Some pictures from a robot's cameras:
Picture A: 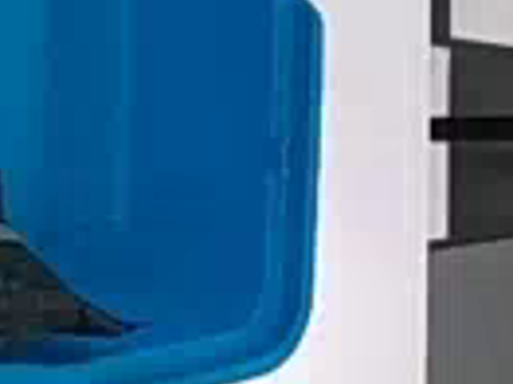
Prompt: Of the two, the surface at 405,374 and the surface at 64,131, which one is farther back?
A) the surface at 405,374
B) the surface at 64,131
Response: A)

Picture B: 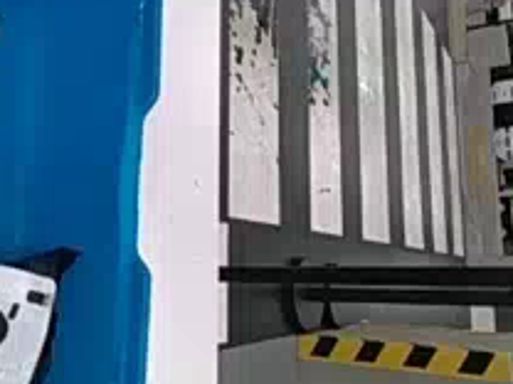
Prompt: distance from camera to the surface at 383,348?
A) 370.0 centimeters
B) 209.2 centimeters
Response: B)

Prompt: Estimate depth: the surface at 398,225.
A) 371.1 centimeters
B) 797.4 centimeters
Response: A)

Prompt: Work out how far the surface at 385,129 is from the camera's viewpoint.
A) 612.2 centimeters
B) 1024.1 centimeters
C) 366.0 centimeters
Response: C)

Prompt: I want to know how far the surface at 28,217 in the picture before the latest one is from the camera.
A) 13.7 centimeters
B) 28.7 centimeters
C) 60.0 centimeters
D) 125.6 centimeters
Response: B)

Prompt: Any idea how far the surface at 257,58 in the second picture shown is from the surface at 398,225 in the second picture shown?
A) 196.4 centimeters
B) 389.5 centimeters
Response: A)

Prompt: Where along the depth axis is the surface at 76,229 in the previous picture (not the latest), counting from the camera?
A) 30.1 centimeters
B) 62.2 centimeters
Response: A)

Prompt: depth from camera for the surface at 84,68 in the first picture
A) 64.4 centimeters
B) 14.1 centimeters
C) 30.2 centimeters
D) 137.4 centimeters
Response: C)

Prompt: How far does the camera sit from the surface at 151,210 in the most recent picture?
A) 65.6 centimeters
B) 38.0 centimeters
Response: B)

